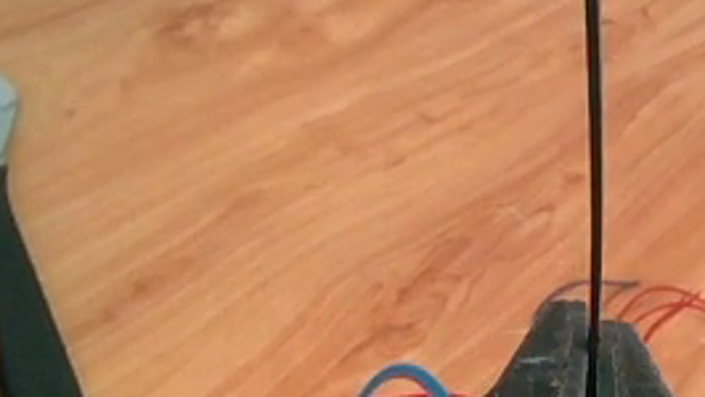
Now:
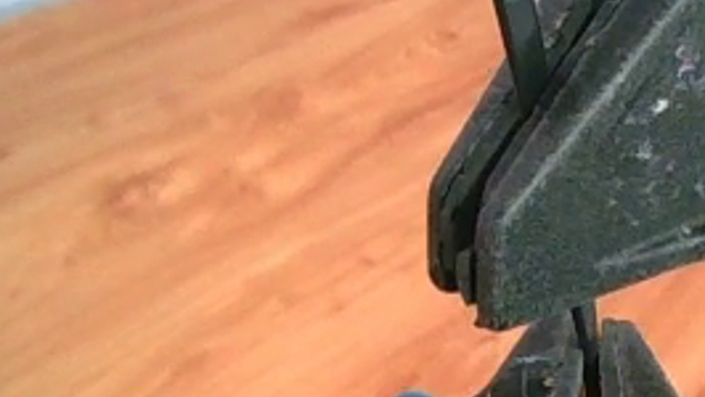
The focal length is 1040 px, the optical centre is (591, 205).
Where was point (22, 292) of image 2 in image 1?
[78, 112]
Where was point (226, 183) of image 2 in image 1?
[289, 23]
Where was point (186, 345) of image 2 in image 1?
[240, 183]
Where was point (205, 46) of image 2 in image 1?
out of view
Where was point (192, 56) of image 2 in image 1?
out of view
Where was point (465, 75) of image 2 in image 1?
out of view
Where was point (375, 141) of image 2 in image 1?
out of view
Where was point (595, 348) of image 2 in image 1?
on the gripper
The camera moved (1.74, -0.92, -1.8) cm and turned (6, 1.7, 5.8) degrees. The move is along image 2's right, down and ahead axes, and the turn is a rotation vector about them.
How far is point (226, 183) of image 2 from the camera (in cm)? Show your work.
Match in image 1: (289, 23)
Lens distortion: small
Corrected for the turn = (289, 23) rotated by (-6, -1.7, -5.8) degrees = (247, 165)
Shift in x = 247 - 226 = 21 px
Pixels from centre = 247 - 591 = -344 px
Depth = (focal length * move right - pixels from centre * move ahead) / shift = (1040 * 1.74 - (-344) * (-1.8)) / 21 = (1809.6 - 619.2) / 21 = 1190.4 / 21 = 56.7 cm
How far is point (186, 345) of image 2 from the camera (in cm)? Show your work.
Match in image 1: (240, 183)
Lens distortion: small
Corrected for the turn = (240, 183) rotated by (-6, -1.7, -5.8) degrees = (209, 330)
Shift in x = 209 - 186 = 23 px
Pixels from centre = 209 - 591 = -382 px
Depth = (focal length * move right - pixels from centre * move ahead) / shift = (1040 * 1.74 - (-382) * (-1.8)) / 23 = (1809.6 - 687.6) / 23 = 1122 / 23 = 48.8 cm
